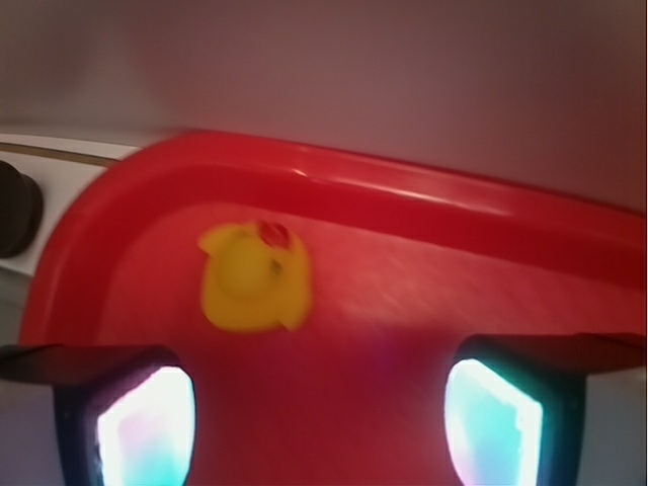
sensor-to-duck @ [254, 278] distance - 11.3 cm.
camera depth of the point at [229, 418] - 11.0 cm.
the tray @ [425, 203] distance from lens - 10.6 cm.
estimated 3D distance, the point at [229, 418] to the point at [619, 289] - 14.3 cm.
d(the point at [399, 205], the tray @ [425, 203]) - 0.8 cm.
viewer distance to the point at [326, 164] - 11.0 cm.
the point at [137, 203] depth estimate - 11.9 cm.
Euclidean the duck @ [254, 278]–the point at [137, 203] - 5.2 cm.
